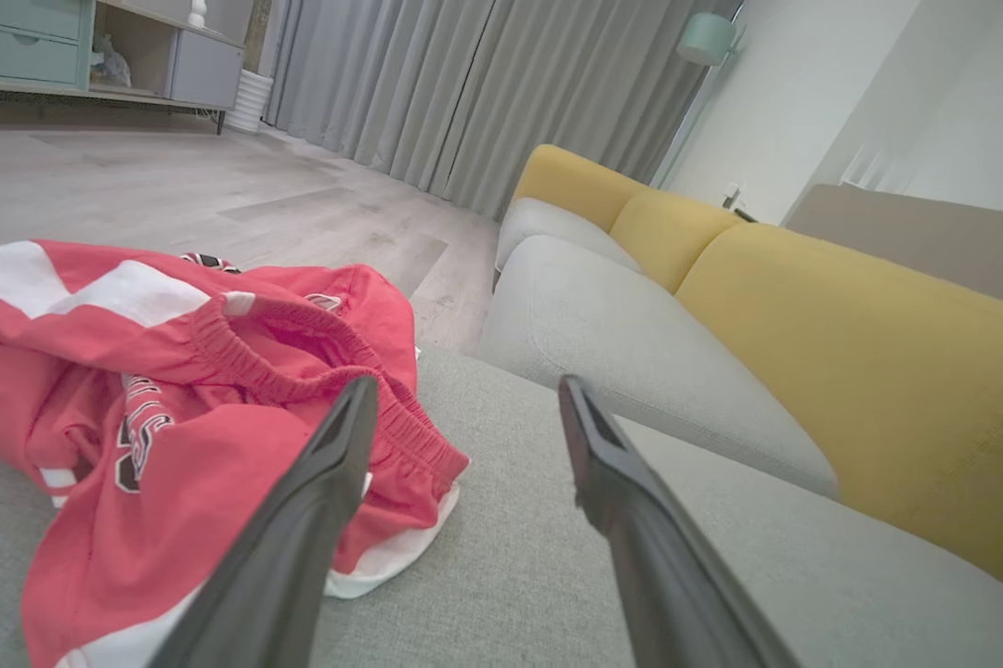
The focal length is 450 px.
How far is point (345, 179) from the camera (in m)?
2.839
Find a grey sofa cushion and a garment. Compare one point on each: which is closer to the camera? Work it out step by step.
Grey sofa cushion: pixel (582, 318), depth ≈ 79.0 cm
Garment: pixel (145, 372), depth ≈ 18.3 cm
Comparison: 18.3 < 79.0
Closer to the camera: garment
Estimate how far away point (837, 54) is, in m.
1.737
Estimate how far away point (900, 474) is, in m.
0.671
